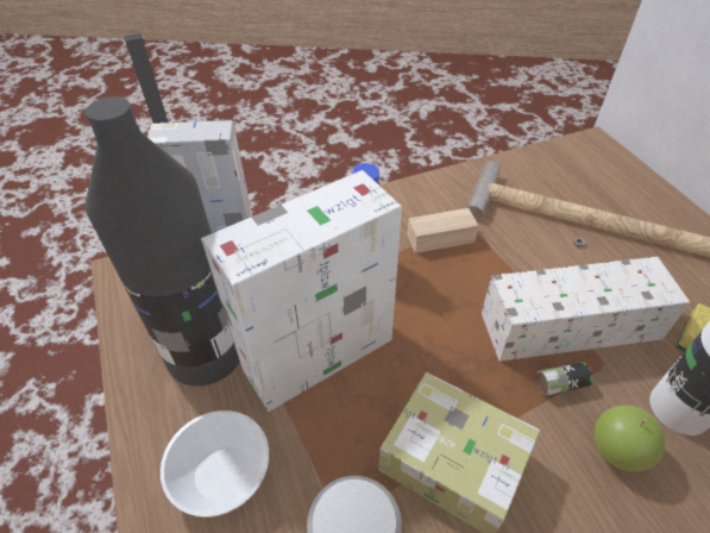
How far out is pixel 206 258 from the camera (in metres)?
0.468

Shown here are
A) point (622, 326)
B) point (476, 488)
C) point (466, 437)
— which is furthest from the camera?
point (622, 326)

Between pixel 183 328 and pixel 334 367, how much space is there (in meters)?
0.166

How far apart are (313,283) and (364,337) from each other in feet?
0.449

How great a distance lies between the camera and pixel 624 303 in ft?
1.825

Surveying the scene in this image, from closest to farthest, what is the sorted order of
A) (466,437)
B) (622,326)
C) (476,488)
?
(476,488)
(466,437)
(622,326)

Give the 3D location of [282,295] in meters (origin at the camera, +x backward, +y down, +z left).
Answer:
(-0.443, 0.024, 0.061)

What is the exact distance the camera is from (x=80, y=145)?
2.376 meters

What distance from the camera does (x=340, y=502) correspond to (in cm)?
37.6

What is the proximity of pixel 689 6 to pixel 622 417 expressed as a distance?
56.3cm

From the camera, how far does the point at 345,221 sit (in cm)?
44.6

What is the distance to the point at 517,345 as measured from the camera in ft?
1.878

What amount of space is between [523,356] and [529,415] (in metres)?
0.070

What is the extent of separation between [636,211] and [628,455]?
40.9 cm

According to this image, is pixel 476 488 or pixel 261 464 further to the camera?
pixel 261 464

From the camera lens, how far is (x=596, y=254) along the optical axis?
0.702 metres

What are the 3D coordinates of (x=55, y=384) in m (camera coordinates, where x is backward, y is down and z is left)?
(-1.575, 0.349, 0.883)

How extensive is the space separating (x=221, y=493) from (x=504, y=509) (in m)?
0.256

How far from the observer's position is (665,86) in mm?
764

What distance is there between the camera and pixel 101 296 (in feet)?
2.168

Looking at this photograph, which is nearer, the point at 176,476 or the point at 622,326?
the point at 176,476

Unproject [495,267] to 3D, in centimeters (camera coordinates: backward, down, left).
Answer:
(-68.8, 0.1, -18.3)
